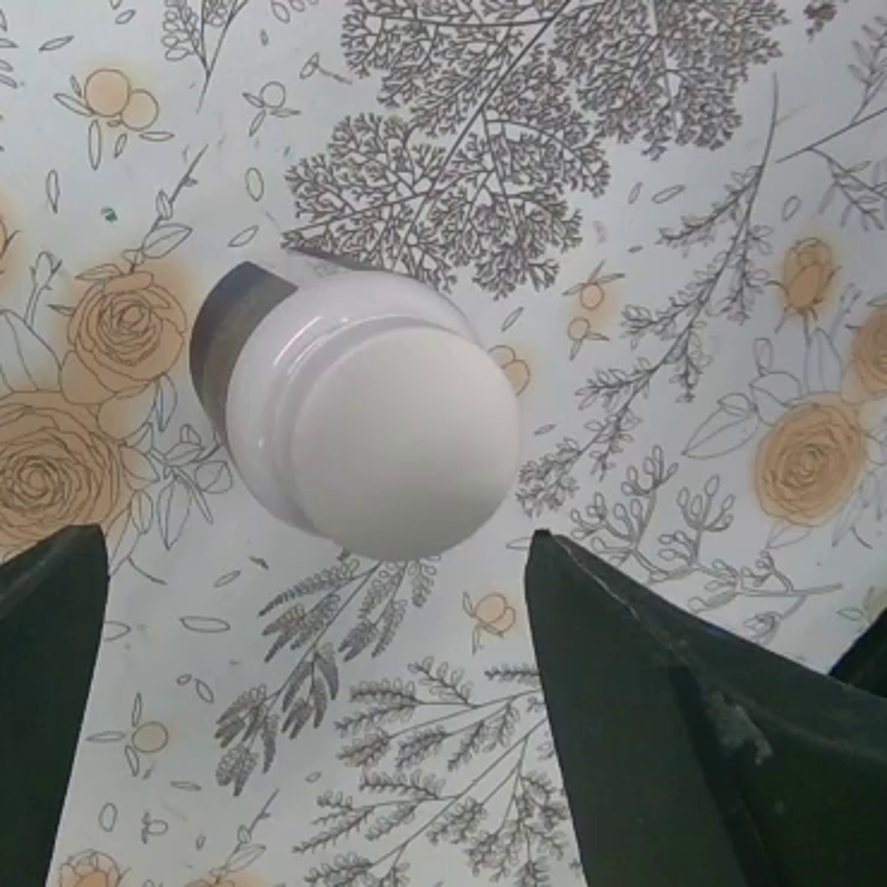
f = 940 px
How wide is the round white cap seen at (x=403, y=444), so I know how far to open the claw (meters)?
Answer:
Around 0.038 m, I'd say.
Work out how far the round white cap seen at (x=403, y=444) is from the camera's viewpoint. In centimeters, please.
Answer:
14.8 cm, roughly.
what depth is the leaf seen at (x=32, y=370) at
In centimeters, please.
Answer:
Somewhere near 21.5 cm.
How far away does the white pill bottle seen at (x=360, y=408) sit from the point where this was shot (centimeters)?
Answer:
It's about 14.4 cm away.
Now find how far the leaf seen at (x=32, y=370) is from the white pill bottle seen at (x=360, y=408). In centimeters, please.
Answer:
Best guess: 10.2 cm.
